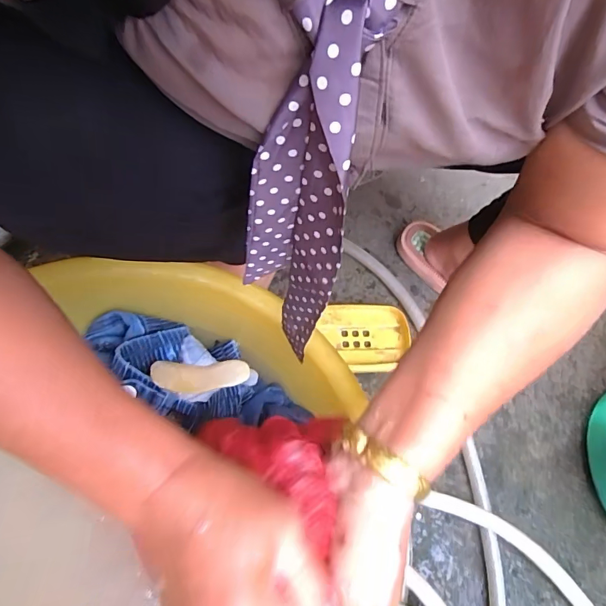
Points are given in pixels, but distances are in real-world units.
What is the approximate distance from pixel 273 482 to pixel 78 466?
112mm

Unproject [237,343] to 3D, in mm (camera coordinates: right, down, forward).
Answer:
(-74, 46, 479)

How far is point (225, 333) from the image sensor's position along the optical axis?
483 millimetres

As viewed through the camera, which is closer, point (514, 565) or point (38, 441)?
point (38, 441)

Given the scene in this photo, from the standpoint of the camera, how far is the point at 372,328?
60.0cm

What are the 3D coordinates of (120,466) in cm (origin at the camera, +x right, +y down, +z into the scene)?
(-9.9, 8.9, 22.9)

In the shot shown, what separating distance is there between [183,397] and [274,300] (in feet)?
0.439

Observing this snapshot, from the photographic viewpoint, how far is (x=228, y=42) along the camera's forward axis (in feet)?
0.549

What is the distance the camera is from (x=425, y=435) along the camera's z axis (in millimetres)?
256

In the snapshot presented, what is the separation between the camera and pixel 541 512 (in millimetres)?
554

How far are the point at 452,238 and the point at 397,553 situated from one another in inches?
17.81

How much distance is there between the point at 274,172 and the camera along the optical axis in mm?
219

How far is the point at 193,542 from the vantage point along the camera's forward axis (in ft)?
0.711

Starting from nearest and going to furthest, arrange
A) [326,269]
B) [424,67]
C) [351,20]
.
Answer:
[351,20] < [424,67] < [326,269]

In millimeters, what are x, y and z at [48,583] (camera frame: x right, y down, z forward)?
(-229, 252, 380)

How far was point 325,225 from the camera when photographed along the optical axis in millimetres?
242

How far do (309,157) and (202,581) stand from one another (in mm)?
217

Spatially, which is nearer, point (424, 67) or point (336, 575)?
point (424, 67)

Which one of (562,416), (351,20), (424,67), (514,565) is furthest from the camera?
(562,416)

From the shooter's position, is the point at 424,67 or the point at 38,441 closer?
the point at 424,67

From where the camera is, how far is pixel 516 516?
21.50 inches

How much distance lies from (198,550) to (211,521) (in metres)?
0.014

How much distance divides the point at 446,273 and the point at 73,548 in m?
0.558
